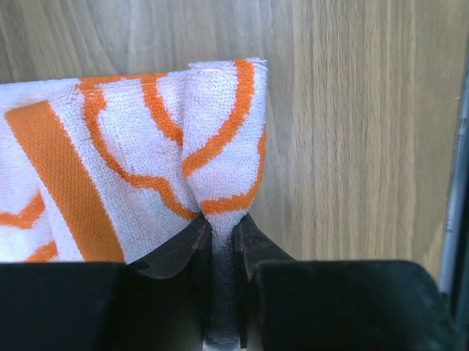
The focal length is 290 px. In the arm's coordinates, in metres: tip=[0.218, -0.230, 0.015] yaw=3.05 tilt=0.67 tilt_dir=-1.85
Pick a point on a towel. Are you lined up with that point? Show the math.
Towel: at (113, 160)
Going straight down, the gripper lands at: (225, 210)
Offset right in the image ~ -0.050 m
Offset up in the image ~ 0.030 m
Image right, in the arm's axes = (cos(yaw), sin(yaw)) = (cos(3.05), sin(3.05)) = (-0.996, 0.091)
Image up, in the arm's axes = (-sin(yaw), cos(yaw)) = (-0.091, -0.996)
Move = offset right * image right + offset up * image up = -0.050 * (-0.996, 0.091) + 0.030 * (-0.091, -0.996) = (0.047, -0.034) m
Target = tip + move = (0.218, -0.230) + (0.047, -0.034) = (0.265, -0.264) m
Distance to move = sqrt(0.047**2 + (-0.034)**2) = 0.058 m
Lined up (within 0.02 m)? 0.058 >= 0.02, so no
